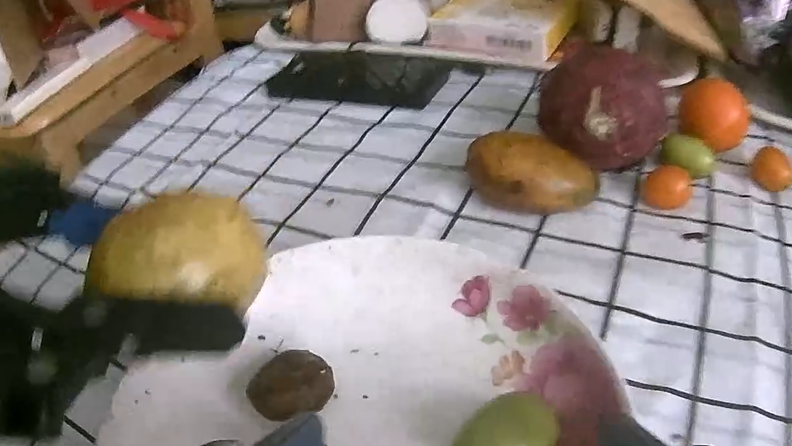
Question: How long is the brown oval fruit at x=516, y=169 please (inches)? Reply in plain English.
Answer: Estimated 2.9 inches.

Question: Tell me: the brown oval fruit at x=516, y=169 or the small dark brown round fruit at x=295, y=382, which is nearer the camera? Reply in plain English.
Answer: the small dark brown round fruit

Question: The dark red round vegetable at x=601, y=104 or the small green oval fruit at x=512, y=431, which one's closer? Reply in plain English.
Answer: The small green oval fruit is closer.

